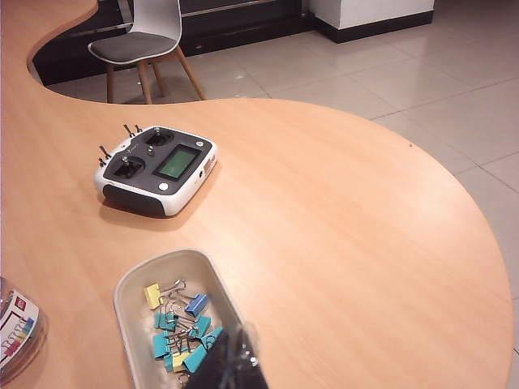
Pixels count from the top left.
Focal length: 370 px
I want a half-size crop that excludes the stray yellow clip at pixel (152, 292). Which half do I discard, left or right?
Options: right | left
left
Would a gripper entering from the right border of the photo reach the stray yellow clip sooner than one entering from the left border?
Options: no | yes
no
